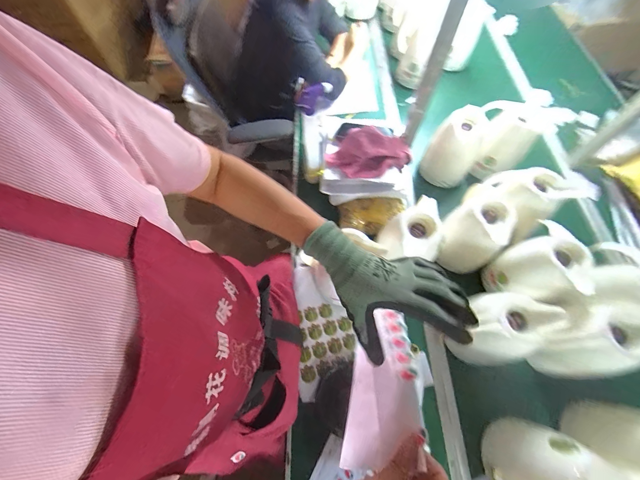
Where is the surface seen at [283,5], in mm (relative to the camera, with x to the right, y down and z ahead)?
(-112, -717, 826)

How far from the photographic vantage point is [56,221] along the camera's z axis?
166 mm

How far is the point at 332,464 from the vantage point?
1.824ft

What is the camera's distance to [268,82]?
106.4 cm

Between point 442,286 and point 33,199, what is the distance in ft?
1.172

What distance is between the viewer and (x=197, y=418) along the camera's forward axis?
250mm

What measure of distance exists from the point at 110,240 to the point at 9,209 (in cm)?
5.0

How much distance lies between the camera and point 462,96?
1236 mm

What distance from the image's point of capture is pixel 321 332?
0.660 metres

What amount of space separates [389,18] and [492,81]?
522mm

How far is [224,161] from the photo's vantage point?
1.225ft

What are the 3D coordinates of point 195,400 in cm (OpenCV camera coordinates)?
(-11.3, 14.4, 24.3)

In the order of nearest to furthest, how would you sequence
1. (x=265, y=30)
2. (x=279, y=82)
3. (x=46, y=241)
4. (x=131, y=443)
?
(x=46, y=241), (x=131, y=443), (x=265, y=30), (x=279, y=82)

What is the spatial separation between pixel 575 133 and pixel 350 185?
939 millimetres

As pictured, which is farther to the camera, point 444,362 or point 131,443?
point 444,362

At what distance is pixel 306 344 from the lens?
64.4cm

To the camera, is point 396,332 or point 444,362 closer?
point 396,332

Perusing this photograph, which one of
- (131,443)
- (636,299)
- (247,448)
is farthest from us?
(636,299)

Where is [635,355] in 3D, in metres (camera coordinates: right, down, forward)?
(0.547, 0.199, 0.467)

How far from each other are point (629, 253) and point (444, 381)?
466 millimetres

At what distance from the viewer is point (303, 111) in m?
0.663

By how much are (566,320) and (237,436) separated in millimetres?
595

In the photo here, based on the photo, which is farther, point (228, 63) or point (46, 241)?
point (228, 63)
